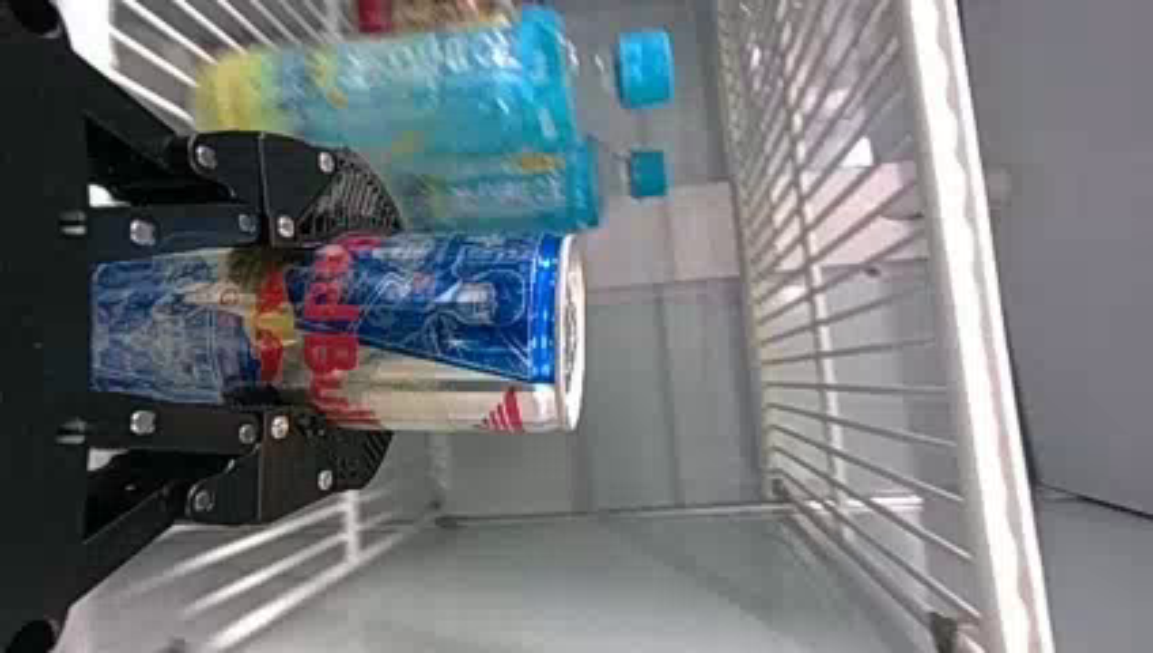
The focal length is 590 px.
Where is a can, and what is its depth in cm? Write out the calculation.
Location: (417, 327)
Endpoints: (338, 243), (338, 420)
Size in pixels = 420 − 243 = 177 px
Real size ≈ 4.4 cm
Depth = focal length × real size ÷ size in pixels = 590 × 4.4 ÷ 177 = 14.7 cm
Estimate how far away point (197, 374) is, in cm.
15.0
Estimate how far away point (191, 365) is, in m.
0.15
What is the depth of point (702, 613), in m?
0.27
